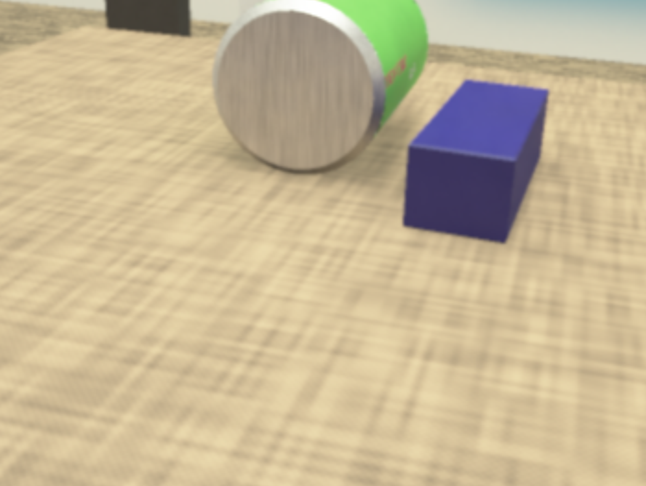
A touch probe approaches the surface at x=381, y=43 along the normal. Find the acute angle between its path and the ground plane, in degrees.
approximately 31°
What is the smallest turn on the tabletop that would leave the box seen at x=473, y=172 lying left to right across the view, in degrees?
approximately 70°
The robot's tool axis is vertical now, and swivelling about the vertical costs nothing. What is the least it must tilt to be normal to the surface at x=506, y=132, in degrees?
approximately 0°
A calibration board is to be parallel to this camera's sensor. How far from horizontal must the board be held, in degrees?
approximately 65°
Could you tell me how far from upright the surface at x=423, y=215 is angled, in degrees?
approximately 0°
